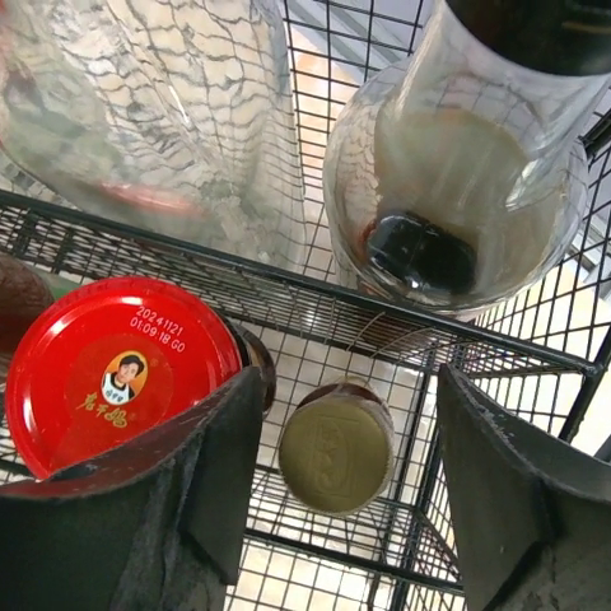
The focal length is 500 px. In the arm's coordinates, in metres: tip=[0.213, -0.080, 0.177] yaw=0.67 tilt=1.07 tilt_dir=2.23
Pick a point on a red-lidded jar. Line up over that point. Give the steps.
Red-lidded jar: at (116, 369)
Where the gripper would land: (347, 394)
Gap right in the picture ≈ -0.066 m
Gap up in the picture ≈ 0.002 m
Picture right, in the arm's axes = (cos(yaw), sin(yaw)) = (cos(0.67), sin(0.67)) = (0.784, 0.621)
Picture up, in the arm's axes = (-sin(yaw), cos(yaw)) = (-0.621, 0.784)
Move = gap right × picture right + gap up × picture up = -0.066 × (0.784, 0.621) + 0.002 × (-0.621, 0.784) = (-0.053, -0.039) m
Target = tip + move = (0.213, -0.080) + (-0.053, -0.039) = (0.160, -0.119) m
Distance to move = √((-0.053)² + (-0.039)²) = 0.066 m
Lined up already (within 0.02 m)? 0.066 ≥ 0.02, so no
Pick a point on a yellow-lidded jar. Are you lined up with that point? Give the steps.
Yellow-lidded jar: at (336, 449)
Where the gripper would land: (347, 394)
Gap right in the picture ≈ -0.004 m
Gap up in the picture ≈ -0.020 m
Picture right, in the arm's axes = (cos(yaw), sin(yaw)) = (cos(0.67), sin(0.67)) = (0.784, 0.621)
Picture up, in the arm's axes = (-sin(yaw), cos(yaw)) = (-0.621, 0.784)
Move = gap right × picture right + gap up × picture up = -0.004 × (0.784, 0.621) + (-0.020) × (-0.621, 0.784) = (0.009, -0.018) m
Target = tip + move = (0.213, -0.080) + (0.009, -0.018) = (0.222, -0.098) m
Distance to move = √(0.009² + (-0.018)²) = 0.02012 m
Lined up (within 0.02 m)? 0.02012 ≥ 0.02, so no
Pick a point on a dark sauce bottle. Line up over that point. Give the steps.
Dark sauce bottle: at (460, 192)
Where the gripper would land: (347, 394)
Gap right in the picture ≈ 0.021 m
Gap up in the picture ≈ 0.033 m
Picture right, in the arm's axes = (cos(yaw), sin(yaw)) = (cos(0.67), sin(0.67)) = (0.784, 0.621)
Picture up, in the arm's axes = (-sin(yaw), cos(yaw)) = (-0.621, 0.784)
Move = gap right × picture right + gap up × picture up = 0.021 × (0.784, 0.621) + 0.033 × (-0.621, 0.784) = (-0.004, 0.039) m
Target = tip + move = (0.213, -0.080) + (-0.004, 0.039) = (0.209, -0.041) m
Distance to move = √((-0.004)² + 0.039²) = 0.039 m
Lined up already (within 0.02 m)? 0.039 ≥ 0.02, so no
